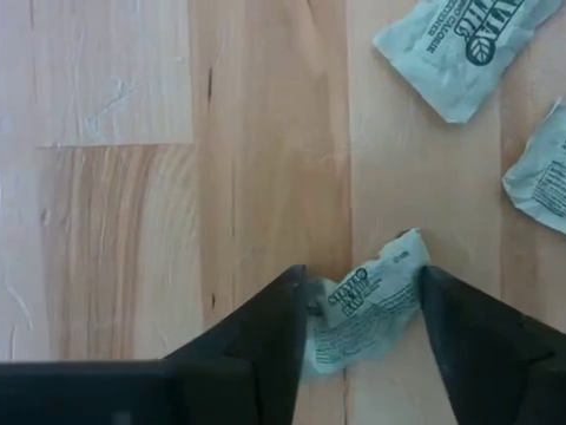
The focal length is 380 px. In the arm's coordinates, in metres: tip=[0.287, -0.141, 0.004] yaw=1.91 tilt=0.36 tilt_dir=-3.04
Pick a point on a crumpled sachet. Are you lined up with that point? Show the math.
Crumpled sachet: at (359, 308)
Going straight down, the gripper lands at: (366, 282)
Gap right in the image ≈ -0.002 m
Gap up in the image ≈ -0.007 m
Image right, in the arm's axes = (cos(yaw), sin(yaw)) = (cos(1.91), sin(1.91)) = (-0.333, 0.943)
Image up, in the arm's axes = (-sin(yaw), cos(yaw)) = (-0.943, -0.333)
Move = gap right × image right + gap up × image up = -0.002 × (-0.333, 0.943) + (-0.007) × (-0.943, -0.333) = (0.007, 0.000) m
Target = tip + move = (0.287, -0.141) + (0.007, 0.000) = (0.294, -0.141) m
Distance to move = √(0.007² + 0.000²) = 0.007 m
Lined up (within 0.02 m)? 0.007 < 0.02, so yes
